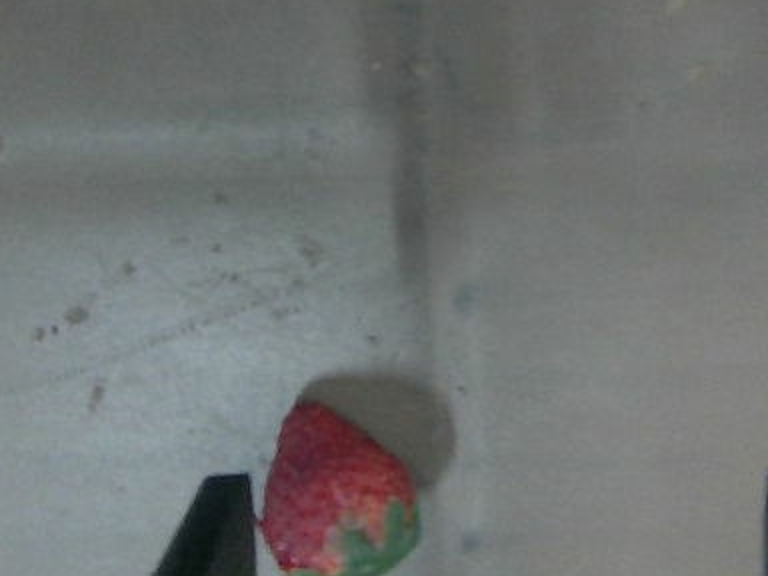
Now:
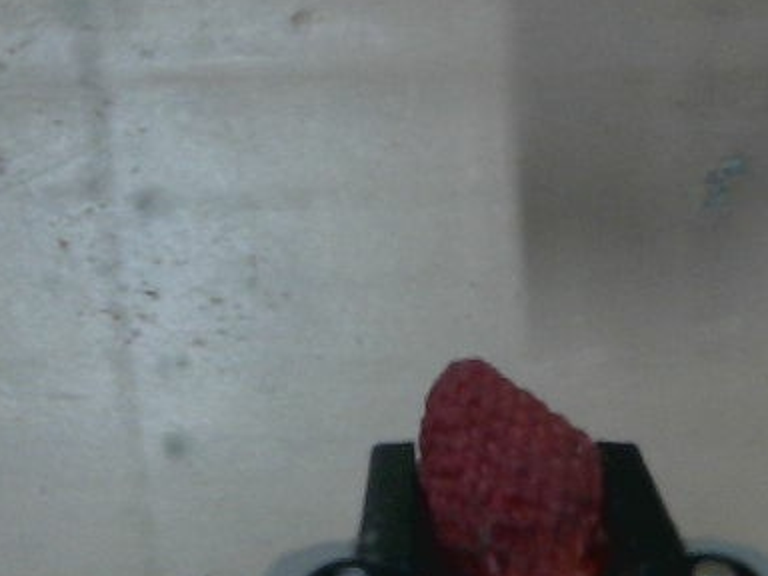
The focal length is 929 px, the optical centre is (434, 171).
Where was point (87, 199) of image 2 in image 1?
[402, 294]
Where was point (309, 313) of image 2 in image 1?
[627, 409]
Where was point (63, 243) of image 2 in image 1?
[371, 338]
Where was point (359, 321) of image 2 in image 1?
[679, 417]
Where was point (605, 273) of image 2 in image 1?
out of view
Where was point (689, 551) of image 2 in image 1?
on the gripper
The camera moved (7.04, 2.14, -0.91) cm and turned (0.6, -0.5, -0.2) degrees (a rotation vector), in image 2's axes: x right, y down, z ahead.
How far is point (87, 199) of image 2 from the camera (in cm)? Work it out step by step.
Same point in image 1: (402, 294)
Lens distortion: small
Without the rotation = (402, 294) rotated by (-0.6, 0.5, 0.2) degrees = (410, 304)
Disparity in x = 410 - 87 = 323 px
Pixels from centre = 410 - 434 = -24 px
Depth = (focal length * move right - pixels from centre * move ahead) / disparity = (929 * 7.04 - (-24) * (-0.91)) / 323 = (6540.16 - 21.84) / 323 = 6518.32 / 323 = 20.2 cm
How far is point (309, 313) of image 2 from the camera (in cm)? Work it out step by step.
Same point in image 1: (627, 409)
Lens distortion: small
Without the rotation = (627, 409) rotated by (-0.6, 0.5, 0.2) degrees = (635, 421)
Disparity in x = 635 - 309 = 326 px
Pixels from centre = 635 - 434 = 201 px
Depth = (focal length * move right - pixels from centre * move ahead) / disparity = (929 * 7.04 - 201 * (-0.91)) / 326 = (6540.16 - (-182.91)) / 326 = 6723.07 / 326 = 20.6 cm
